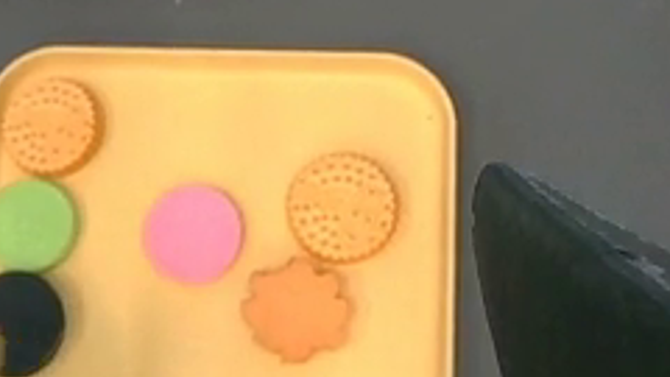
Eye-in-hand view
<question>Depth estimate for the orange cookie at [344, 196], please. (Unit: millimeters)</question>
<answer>The orange cookie at [344, 196] sits about 478 millimeters away.</answer>
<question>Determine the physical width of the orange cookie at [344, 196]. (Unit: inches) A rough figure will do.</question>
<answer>It's about 2 inches across.</answer>
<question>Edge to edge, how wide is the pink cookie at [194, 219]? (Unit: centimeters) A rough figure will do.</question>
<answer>That'd be about 4 centimeters.</answer>
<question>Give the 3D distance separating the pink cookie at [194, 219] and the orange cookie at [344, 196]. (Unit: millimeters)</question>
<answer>Straight line: 68 millimeters.</answer>
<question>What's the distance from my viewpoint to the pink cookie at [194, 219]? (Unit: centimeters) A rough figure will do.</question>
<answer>49 centimeters from the camera.</answer>
